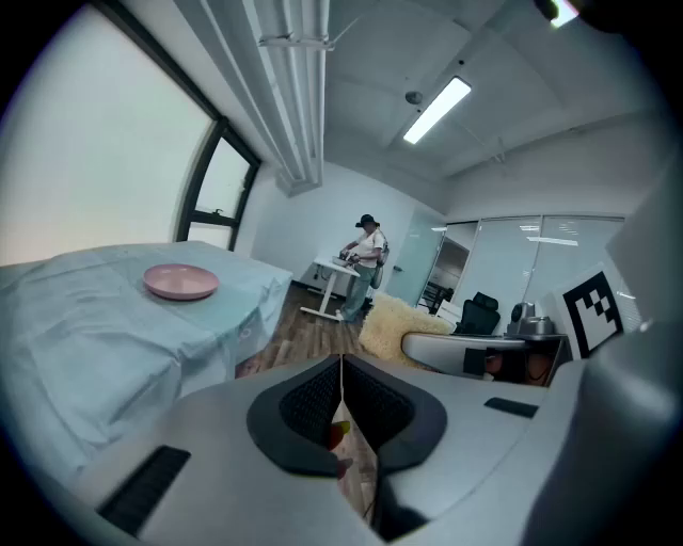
The point at x=302, y=325 is at a depth of 1.8 metres.
Between the point at x=370, y=237 and the point at x=232, y=238, the distance is 1.8 metres.
The point at x=299, y=334 appears at a camera distance of 1.7 metres.
A straight line from the point at x=299, y=334 to the point at x=320, y=310 would be 0.6 metres long.
Measured from the camera, the point at x=377, y=197 is 2.8 metres away.
